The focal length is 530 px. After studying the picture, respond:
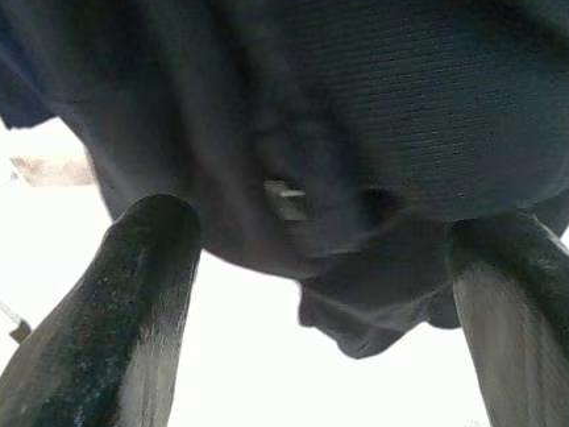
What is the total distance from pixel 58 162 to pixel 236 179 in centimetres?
92.1

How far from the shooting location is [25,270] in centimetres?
86.1

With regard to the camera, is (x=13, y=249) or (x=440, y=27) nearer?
(x=440, y=27)

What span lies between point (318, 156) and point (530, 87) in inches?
1.25

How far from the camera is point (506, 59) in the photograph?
0.069 metres

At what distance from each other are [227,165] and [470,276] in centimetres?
4.9

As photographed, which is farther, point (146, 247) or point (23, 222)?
point (23, 222)

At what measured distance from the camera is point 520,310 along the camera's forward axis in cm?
7.1

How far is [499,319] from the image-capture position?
76mm

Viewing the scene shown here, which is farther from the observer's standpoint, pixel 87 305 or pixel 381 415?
pixel 381 415

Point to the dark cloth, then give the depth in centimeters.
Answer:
(389, 79), 7.0 centimeters

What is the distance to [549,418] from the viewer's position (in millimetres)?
64

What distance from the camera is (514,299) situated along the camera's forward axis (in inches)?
2.86

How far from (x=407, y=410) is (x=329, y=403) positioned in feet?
0.335

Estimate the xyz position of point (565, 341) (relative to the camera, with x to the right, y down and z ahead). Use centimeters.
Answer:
(3.3, 1.5, 6.2)

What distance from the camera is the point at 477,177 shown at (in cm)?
7.9

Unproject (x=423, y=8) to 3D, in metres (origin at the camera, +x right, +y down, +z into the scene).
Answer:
(0.017, -0.025, 0.065)

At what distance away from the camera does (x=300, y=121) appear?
8.1cm
